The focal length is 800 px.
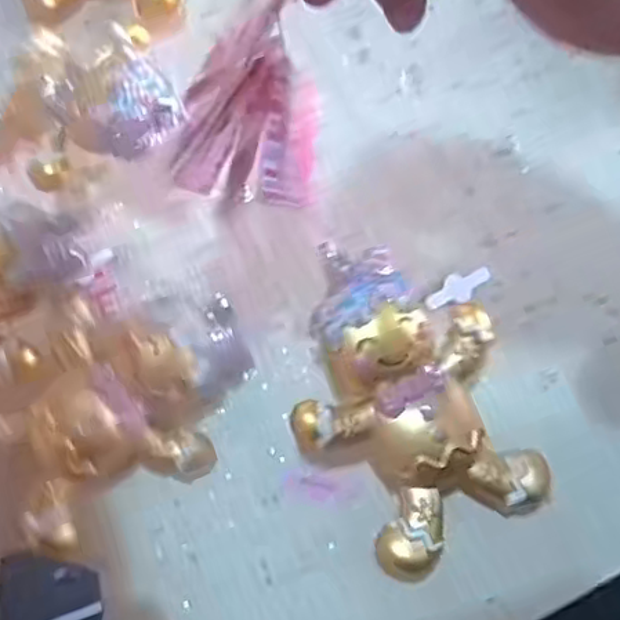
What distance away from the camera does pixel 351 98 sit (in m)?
0.382

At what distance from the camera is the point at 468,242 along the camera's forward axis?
1.201ft

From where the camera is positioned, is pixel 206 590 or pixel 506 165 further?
pixel 506 165

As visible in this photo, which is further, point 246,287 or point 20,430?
point 246,287

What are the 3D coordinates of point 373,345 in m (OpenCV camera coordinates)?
(0.023, 0.013, 0.309)

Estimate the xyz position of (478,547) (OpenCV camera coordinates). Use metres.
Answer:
(0.065, 0.092, 0.335)

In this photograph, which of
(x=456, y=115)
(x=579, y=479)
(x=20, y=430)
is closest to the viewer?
(x=20, y=430)

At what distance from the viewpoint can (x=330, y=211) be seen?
1.198 ft

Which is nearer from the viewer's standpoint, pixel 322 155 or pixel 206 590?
pixel 206 590

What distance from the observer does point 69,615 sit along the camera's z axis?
22.8cm

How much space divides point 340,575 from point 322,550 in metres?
0.011

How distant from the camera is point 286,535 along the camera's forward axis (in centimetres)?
33.3

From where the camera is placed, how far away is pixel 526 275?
0.363 meters

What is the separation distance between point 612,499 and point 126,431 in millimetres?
196

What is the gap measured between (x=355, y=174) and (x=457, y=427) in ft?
0.403

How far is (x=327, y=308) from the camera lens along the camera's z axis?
314 mm

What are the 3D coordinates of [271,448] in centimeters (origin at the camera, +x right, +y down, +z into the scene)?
(-1.7, 5.7, 34.1)

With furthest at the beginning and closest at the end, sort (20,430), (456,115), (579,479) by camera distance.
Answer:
(456,115) > (579,479) > (20,430)

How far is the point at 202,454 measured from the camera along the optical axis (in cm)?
32.8

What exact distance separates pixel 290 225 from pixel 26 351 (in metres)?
0.127

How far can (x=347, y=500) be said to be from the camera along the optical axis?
0.337m

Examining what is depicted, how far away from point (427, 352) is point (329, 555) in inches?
3.59

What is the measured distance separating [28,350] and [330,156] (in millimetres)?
162
